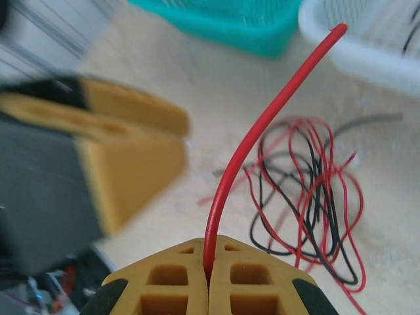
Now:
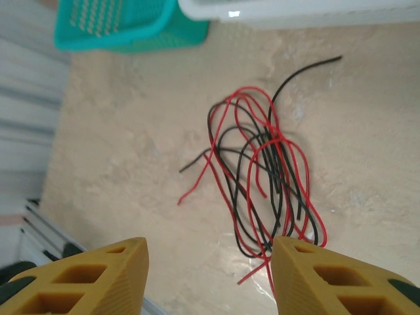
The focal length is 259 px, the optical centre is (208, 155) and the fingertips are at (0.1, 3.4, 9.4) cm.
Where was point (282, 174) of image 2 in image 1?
[325, 205]
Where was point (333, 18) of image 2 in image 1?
[417, 92]
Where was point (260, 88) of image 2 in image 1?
[326, 124]
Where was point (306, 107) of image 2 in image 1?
[364, 157]
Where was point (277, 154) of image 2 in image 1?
[325, 187]
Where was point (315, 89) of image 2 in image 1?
[377, 144]
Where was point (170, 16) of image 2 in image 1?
[283, 28]
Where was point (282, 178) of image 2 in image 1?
[324, 209]
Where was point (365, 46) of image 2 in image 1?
out of view
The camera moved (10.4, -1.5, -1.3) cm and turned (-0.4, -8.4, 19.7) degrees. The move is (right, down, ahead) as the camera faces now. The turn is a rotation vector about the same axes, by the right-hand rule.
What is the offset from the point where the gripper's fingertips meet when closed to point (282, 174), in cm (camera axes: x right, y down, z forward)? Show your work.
Match in image 1: (325, 205)
Lens distortion: small
Without the rotation = (325, 205) rotated by (0.4, 8.4, -19.7) degrees = (385, 155)
Disparity in x = 385 - 282 = 103 px
Pixels from centre = 385 - 208 = 177 px
Depth = (focal length · move right - pixels from centre · move ahead) / disparity = (259 · 10.4 - 177 · (-1.3)) / 103 = (2693.6 - (-230.1)) / 103 = 2923.7 / 103 = 28.4 cm
Right of the camera = (x - centre x) · depth / focal length = (282 - 208) · 28.4 / 259 = 8.1 cm
Down from the camera = (y - centre y) · depth / focal length = (174 - 155) · 28.4 / 259 = 2.1 cm
Offset = (right, down, depth) - fingertips = (8.1, 2.1, 28.4) - (0.1, 3.4, 9.4) = (8.0, -1.3, 19.0) cm
Would the fingertips close on that exact spot? no
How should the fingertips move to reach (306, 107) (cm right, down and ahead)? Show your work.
Match in image 1: (364, 157)
Lens distortion: small
Without the rotation = (364, 157) rotated by (0.4, 8.4, -19.7) degrees = (410, 90)
Disparity in x = 410 - 306 = 104 px
Pixels from centre = 410 - 208 = 202 px
Depth = (focal length · move right - pixels from centre · move ahead) / disparity = (259 · 10.4 - 202 · (-1.3)) / 104 = (2693.6 - (-262.6)) / 104 = 2956.2 / 104 = 28.4 cm
Right of the camera = (x - centre x) · depth / focal length = (306 - 208) · 28.4 / 259 = 10.7 cm
Down from the camera = (y - centre y) · depth / focal length = (107 - 155) · 28.4 / 259 = -5.3 cm
Offset = (right, down, depth) - fingertips = (10.7, -5.3, 28.4) - (0.1, 3.4, 9.4) = (10.6, -8.7, 19.0) cm
Would the fingertips close on that exact spot? no
